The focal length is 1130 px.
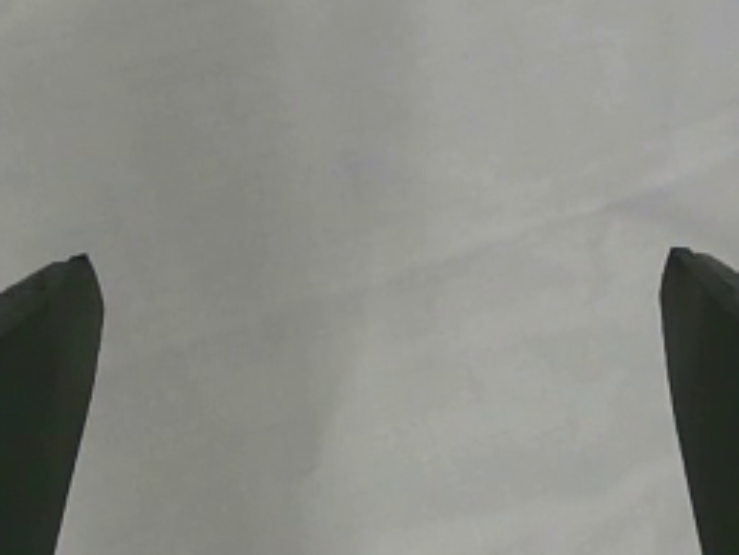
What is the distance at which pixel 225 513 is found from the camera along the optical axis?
1.179ft

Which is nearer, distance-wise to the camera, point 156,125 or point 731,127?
point 156,125

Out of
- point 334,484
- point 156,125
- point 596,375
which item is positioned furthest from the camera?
point 596,375

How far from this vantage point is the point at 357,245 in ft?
1.216

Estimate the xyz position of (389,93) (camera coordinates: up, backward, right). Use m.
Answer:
(0.062, -0.372, 0.007)

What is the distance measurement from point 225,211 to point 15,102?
71mm

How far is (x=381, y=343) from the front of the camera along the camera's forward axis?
0.375 meters

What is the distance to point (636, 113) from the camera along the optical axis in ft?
1.331

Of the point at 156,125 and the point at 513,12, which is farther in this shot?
the point at 513,12

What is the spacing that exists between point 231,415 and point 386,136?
10.2 centimetres

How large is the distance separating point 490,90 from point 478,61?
11 mm

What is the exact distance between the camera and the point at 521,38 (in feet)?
1.274

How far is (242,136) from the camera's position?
356 millimetres

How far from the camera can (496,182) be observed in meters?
0.387

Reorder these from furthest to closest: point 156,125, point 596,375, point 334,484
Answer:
point 596,375, point 334,484, point 156,125

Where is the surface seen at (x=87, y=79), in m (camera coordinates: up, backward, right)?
(0.060, -0.338, -0.085)

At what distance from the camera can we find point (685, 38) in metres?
0.412

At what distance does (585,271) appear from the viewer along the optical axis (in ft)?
1.314

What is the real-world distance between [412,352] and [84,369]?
0.240 meters

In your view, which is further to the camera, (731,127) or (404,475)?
(731,127)

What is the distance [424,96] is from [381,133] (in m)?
0.020

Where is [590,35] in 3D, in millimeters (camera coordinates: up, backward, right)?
(87, -398, 80)

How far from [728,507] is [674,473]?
0.305 metres
